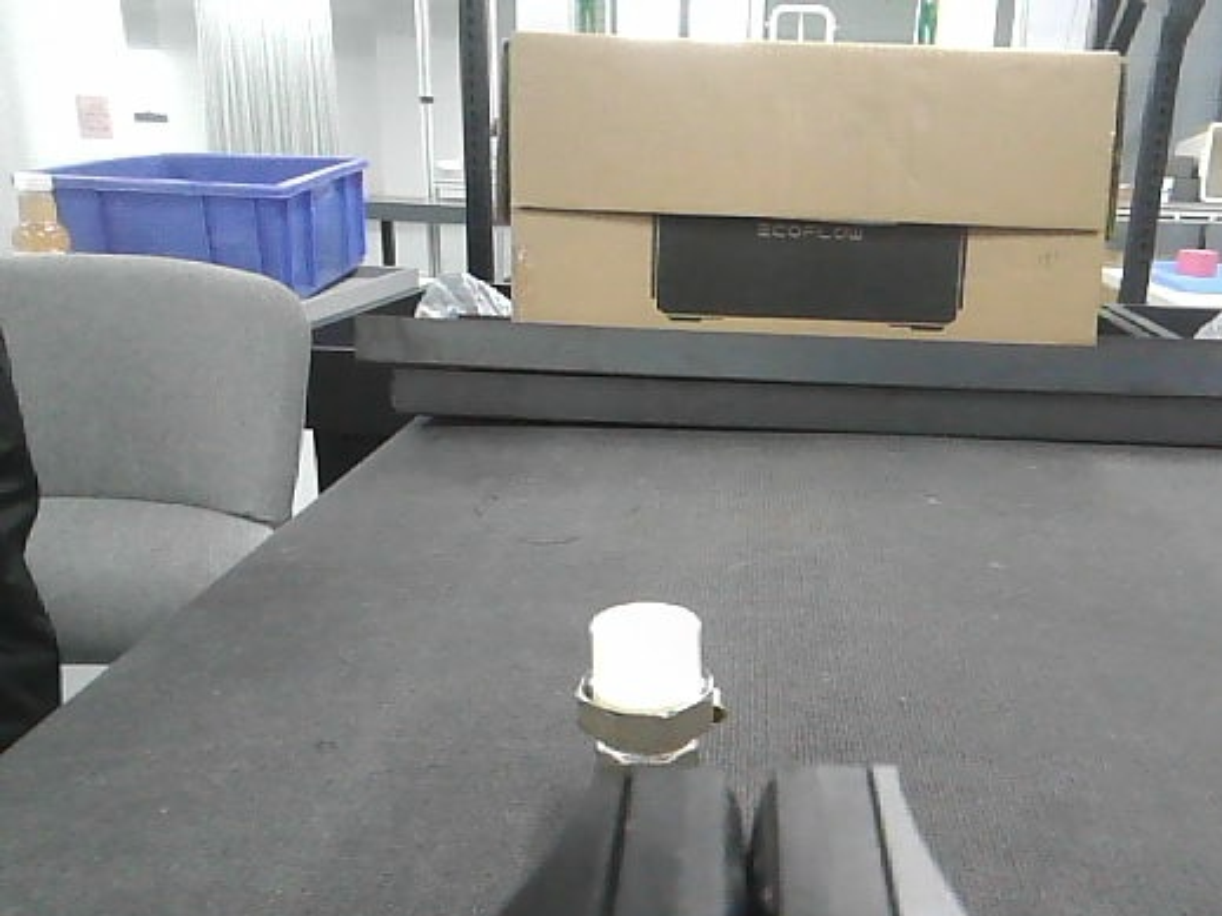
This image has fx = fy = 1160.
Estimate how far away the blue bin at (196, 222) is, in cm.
150.9
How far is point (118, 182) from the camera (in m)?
1.443
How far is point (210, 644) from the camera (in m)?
0.536
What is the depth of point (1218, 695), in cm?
51.8
